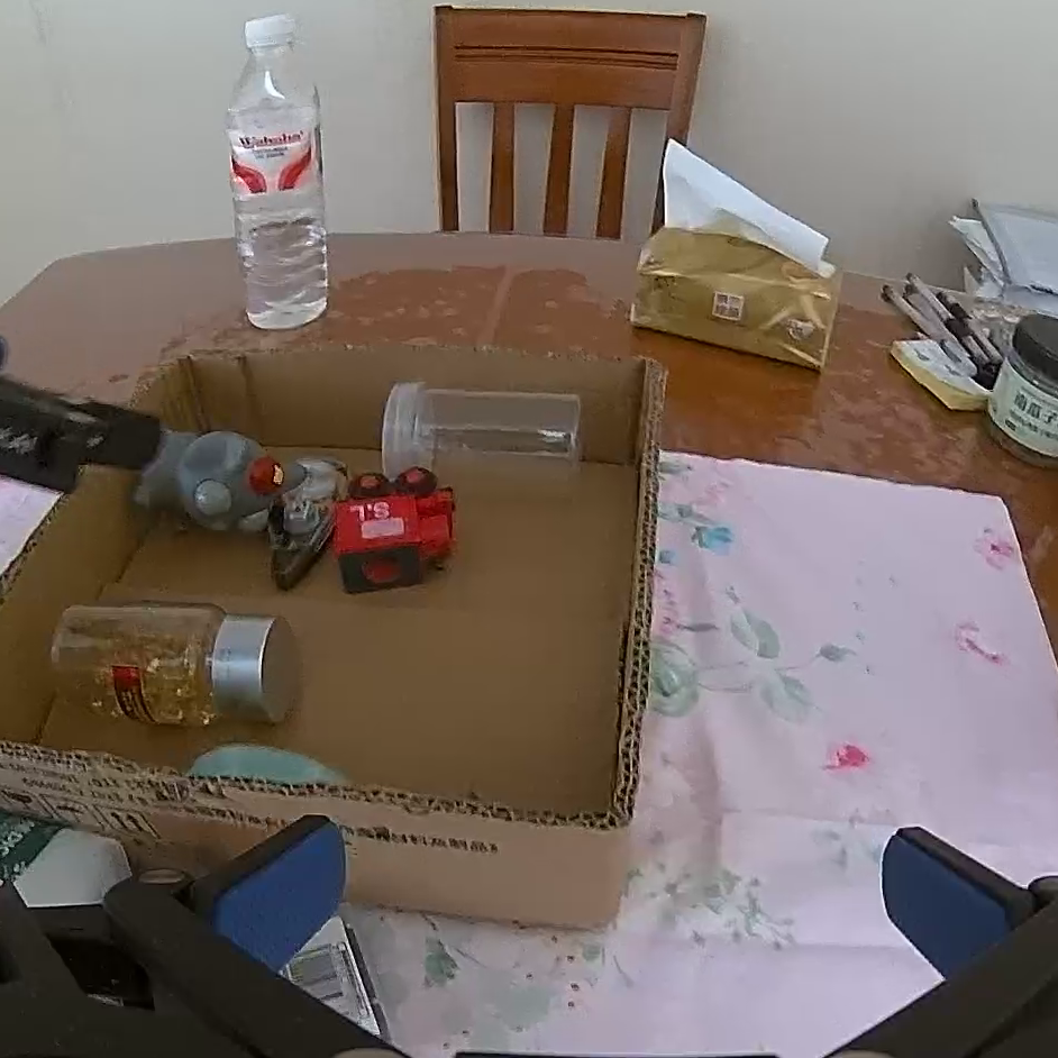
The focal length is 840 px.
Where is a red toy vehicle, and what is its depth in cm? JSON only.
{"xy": [392, 527], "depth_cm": 33.4}
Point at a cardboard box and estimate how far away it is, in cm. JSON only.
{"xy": [479, 704], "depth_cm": 31.0}
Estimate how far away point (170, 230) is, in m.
1.20
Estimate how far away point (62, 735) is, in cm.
28.6
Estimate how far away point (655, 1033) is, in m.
0.25
